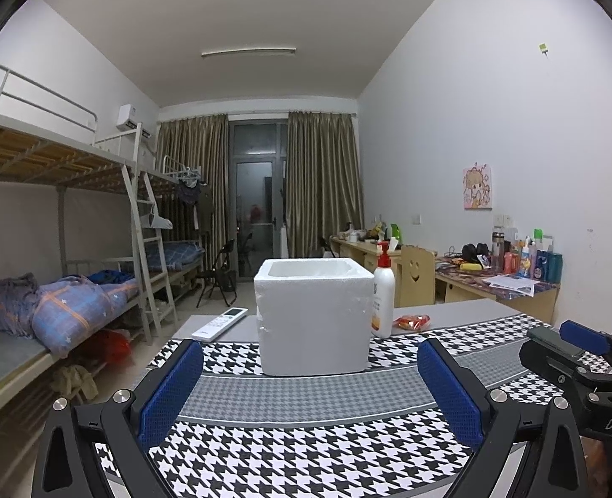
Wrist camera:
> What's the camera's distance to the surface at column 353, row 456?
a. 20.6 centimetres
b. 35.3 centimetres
a
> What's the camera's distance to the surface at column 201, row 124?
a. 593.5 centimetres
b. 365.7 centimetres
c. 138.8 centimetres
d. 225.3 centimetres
b
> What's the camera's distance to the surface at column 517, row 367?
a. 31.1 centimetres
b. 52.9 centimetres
a
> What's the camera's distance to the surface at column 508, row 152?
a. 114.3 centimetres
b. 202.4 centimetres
a
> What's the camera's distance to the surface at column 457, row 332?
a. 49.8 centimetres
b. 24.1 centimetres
a
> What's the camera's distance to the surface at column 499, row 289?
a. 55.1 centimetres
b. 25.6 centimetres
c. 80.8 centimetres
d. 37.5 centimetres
c
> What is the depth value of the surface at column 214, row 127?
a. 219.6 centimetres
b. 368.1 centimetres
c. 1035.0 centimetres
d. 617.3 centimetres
b
